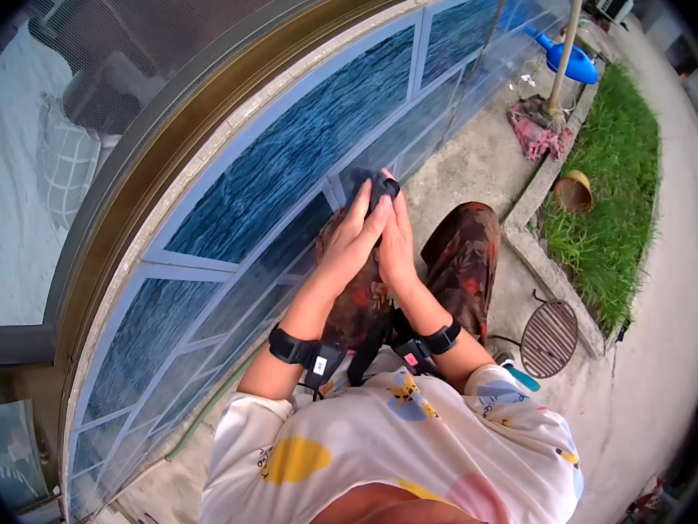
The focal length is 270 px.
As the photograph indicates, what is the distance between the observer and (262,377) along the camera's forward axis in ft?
1.029

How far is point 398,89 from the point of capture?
1.054 ft

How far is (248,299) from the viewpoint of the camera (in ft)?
1.671

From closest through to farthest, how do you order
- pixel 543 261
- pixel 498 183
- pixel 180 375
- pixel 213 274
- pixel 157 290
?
pixel 157 290 < pixel 213 274 < pixel 180 375 < pixel 543 261 < pixel 498 183

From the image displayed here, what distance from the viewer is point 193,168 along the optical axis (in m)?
0.188

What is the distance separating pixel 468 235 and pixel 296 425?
1.300ft

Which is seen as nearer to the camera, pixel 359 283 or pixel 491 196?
pixel 359 283

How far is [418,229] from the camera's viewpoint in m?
0.887

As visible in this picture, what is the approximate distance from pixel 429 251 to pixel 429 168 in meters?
0.414

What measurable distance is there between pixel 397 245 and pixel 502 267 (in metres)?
0.735

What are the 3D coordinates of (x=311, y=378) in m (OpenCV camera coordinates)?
(-0.047, 0.144, 0.310)

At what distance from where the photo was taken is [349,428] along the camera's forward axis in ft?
0.787

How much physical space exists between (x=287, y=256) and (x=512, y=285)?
0.795 meters

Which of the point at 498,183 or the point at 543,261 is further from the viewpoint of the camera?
the point at 498,183

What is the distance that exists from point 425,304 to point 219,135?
0.305 metres

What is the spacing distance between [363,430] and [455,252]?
0.338m

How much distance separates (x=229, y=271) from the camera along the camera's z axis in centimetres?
36.1

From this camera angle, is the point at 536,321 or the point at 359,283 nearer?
the point at 359,283

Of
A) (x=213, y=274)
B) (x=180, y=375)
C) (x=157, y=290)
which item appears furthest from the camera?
(x=180, y=375)

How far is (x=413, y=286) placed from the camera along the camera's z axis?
334 mm

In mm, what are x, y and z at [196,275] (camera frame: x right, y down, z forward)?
(-186, 17, 290)

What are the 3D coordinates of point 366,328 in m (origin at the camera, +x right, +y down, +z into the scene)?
(0.033, 0.124, 0.491)

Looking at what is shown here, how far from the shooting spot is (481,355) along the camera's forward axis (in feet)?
1.154
